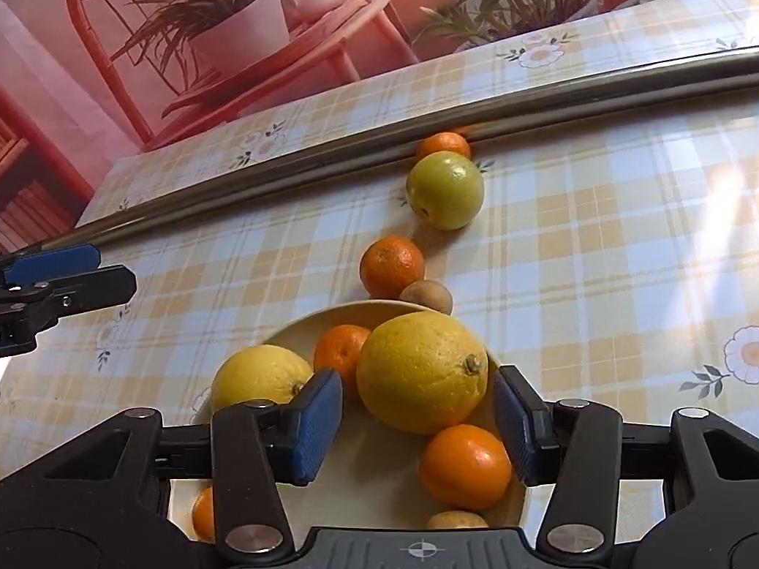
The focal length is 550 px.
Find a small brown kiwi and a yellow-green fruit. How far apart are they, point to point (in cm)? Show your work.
Small brown kiwi: pixel (434, 295), depth ≈ 28.7 cm
Yellow-green fruit: pixel (442, 190), depth ≈ 31.2 cm
Difference in the image plane ≈ 5.8 cm
Depth difference = 31.2 − 28.7 = 2.5 cm
Distance = √(difference in the image plane² + depth difference²) = √(5.8² + 2.5²) = 6.3 cm
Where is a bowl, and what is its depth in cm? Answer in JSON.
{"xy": [365, 483], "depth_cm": 24.9}
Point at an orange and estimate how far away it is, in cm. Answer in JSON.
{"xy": [463, 464], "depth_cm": 20.7}
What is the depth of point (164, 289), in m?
0.43
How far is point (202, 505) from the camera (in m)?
0.24
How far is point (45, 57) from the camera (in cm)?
57.6
